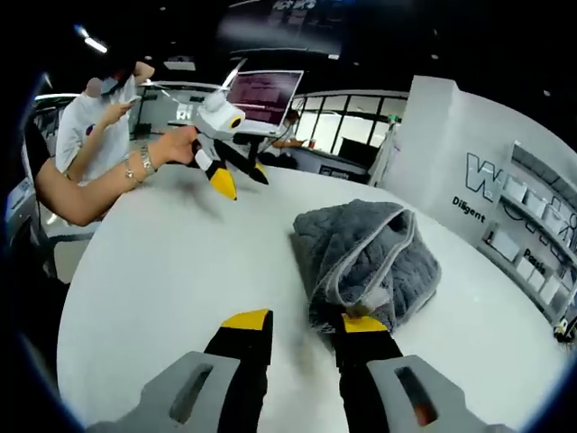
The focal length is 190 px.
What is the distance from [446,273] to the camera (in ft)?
0.993

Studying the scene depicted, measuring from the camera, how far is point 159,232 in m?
0.189

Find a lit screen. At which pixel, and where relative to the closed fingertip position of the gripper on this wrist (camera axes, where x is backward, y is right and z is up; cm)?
(266,90), offset (-43.0, -12.1, 53.9)

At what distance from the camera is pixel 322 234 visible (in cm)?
23.1

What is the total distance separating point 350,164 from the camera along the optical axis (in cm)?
236.4

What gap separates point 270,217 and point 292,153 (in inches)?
95.93

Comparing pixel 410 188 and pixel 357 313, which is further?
pixel 410 188

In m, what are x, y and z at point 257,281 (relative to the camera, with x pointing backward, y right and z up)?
(-0.176, -0.038, -0.054)

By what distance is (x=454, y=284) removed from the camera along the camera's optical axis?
0.269m

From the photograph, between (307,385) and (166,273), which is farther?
(166,273)

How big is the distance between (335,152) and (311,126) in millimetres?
1393

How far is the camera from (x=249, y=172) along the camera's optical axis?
14.32 inches

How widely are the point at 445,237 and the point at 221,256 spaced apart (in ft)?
2.492

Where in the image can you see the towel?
(370,257)

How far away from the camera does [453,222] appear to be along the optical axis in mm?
1844

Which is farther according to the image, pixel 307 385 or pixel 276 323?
pixel 276 323

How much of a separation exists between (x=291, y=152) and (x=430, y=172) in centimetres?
191.8

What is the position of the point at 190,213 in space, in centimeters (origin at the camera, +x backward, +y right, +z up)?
(-25.0, -15.5, 1.8)

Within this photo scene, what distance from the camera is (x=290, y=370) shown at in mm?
105
